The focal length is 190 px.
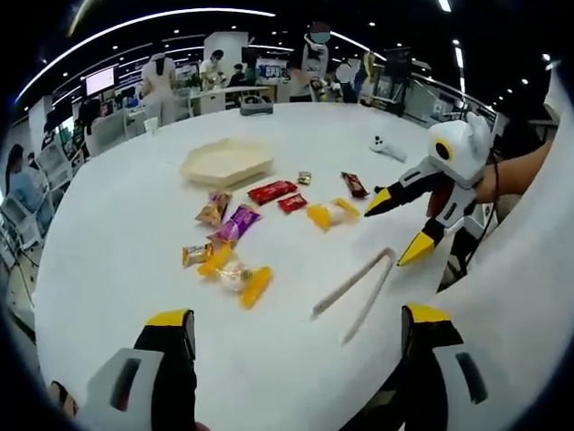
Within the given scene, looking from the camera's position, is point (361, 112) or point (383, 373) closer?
point (383, 373)

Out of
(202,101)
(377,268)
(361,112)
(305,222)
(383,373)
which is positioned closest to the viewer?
(383,373)

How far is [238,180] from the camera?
0.352 m

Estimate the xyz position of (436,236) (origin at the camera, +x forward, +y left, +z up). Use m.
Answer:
(0.165, -0.164, -0.022)

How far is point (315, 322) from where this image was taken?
176 millimetres

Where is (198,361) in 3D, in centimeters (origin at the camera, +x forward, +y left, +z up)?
(13.3, 8.8, -14.0)

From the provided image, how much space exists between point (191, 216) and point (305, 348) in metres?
0.251

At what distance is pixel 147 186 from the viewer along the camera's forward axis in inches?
13.89

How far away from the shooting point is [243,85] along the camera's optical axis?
10.310ft

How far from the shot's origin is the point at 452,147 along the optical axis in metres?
0.141

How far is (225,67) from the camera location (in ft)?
9.869

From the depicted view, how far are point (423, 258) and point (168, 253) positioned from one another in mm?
376

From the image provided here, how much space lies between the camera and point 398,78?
134.2cm

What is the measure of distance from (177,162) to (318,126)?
1.800ft

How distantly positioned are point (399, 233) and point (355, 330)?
0.601 feet

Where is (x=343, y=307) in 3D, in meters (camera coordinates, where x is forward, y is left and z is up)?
(0.188, -0.061, -0.101)

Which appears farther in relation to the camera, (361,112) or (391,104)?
(391,104)

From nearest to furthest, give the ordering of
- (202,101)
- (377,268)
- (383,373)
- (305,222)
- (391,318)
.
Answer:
(383,373) < (391,318) < (377,268) < (305,222) < (202,101)

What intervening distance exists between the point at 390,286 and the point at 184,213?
326mm

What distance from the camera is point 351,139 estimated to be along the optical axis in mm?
628

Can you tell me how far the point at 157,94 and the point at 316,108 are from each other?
1836mm

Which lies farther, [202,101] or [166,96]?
[202,101]

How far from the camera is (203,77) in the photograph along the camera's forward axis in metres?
2.415
